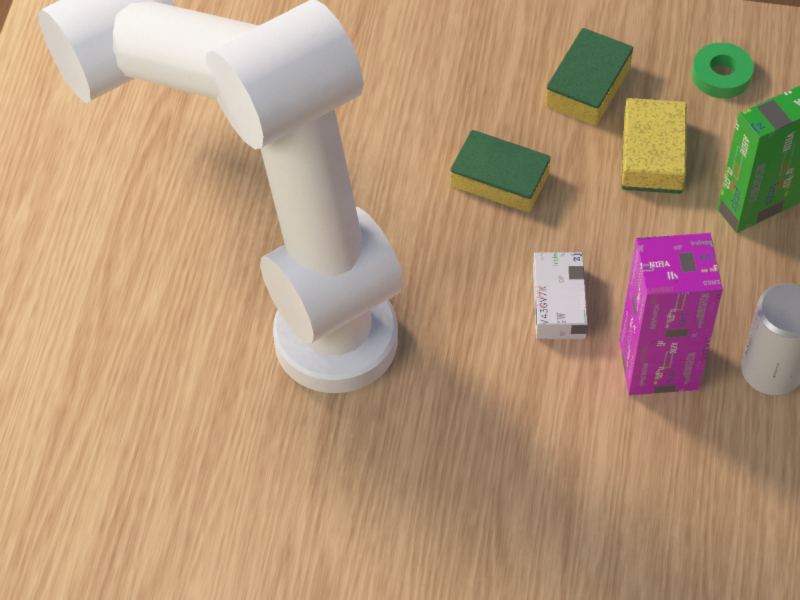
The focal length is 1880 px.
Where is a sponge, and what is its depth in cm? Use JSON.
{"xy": [589, 76], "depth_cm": 217.2}
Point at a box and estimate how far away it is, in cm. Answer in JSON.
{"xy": [669, 313], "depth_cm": 185.0}
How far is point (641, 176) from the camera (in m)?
2.103
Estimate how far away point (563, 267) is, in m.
2.033
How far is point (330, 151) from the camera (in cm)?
176.5
